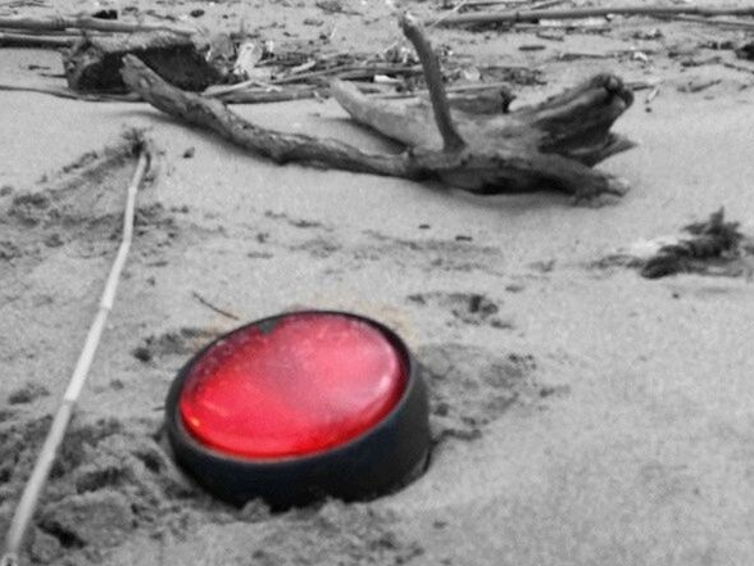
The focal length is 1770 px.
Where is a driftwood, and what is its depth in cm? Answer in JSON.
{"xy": [459, 143], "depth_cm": 172.0}
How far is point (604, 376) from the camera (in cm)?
137.3
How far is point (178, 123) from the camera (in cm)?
191.6
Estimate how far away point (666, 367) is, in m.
1.386
